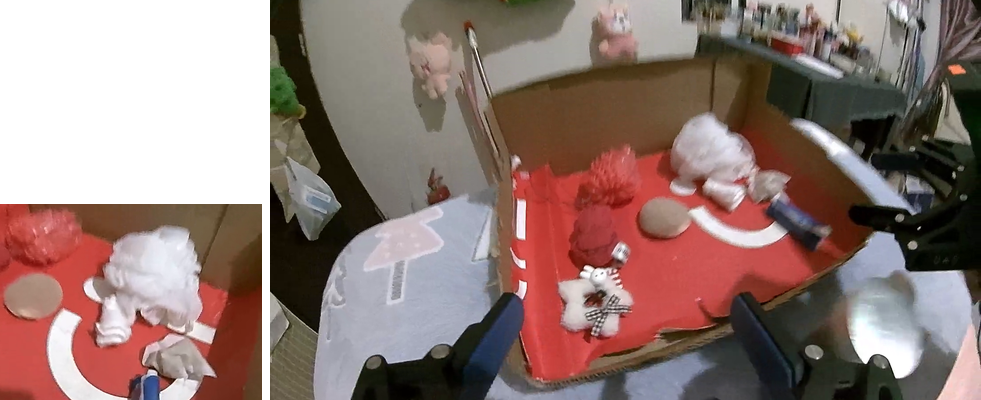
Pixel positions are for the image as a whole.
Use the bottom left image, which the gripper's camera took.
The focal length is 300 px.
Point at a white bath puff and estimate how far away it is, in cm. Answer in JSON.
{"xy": [156, 276], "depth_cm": 24.0}
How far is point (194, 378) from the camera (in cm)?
25.0
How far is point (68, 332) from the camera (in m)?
0.249
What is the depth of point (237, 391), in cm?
22.4
